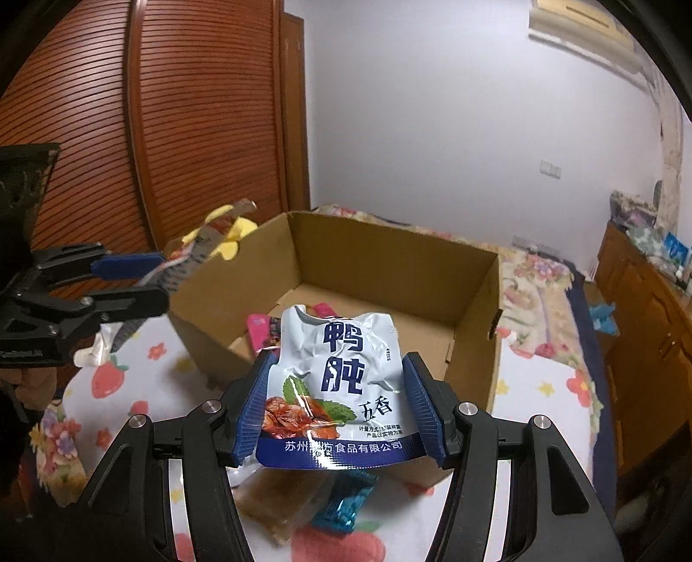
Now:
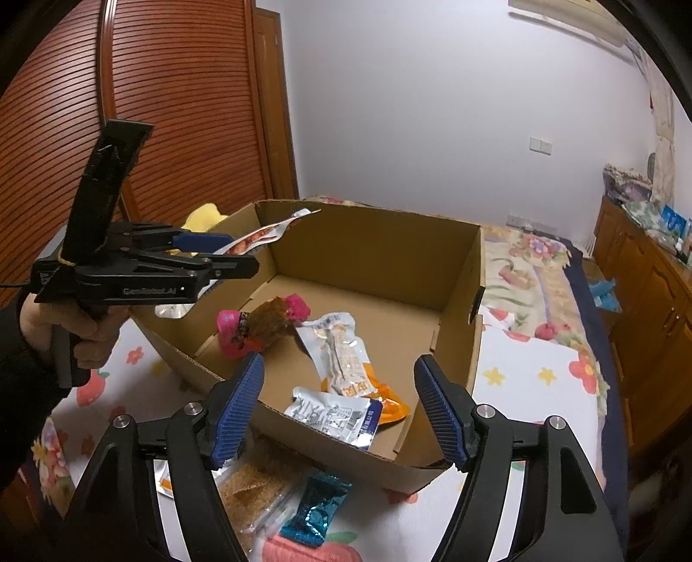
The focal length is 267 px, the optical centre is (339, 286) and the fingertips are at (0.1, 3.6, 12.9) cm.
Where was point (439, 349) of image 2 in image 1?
[453, 361]
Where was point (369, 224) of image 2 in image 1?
[396, 242]
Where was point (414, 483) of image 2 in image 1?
[431, 478]
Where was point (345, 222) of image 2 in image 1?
[374, 239]
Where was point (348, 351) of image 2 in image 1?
[371, 358]
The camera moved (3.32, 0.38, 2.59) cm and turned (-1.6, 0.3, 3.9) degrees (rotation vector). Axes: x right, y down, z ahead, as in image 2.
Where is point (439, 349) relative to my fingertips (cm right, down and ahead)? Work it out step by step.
Same point in image 1: (453, 361)
Lens distortion: too large to triangulate
Depth by eye ≈ 24.5 cm
Right of the camera ≈ 9.9 cm
Down from the camera ≈ 6.3 cm
From the fingertips = (right, down, depth) - fingertips = (9.9, 6.3, 24.5) - (0.1, 3.6, 12.9) = (9.8, 2.7, 11.6) cm
Would the fingertips close on that exact spot? no
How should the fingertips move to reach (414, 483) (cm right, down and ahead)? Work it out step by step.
Same point in image 1: (431, 478)
Lens distortion: too large to triangulate
Depth by eye ≈ 11.4 cm
Right of the camera ≈ 4.2 cm
Down from the camera ≈ 11.0 cm
From the fingertips = (right, down, depth) - fingertips = (4.2, 11.0, 11.4) - (0.1, 3.6, 12.9) = (4.1, 7.4, -1.5) cm
Would the fingertips close on that exact spot? no
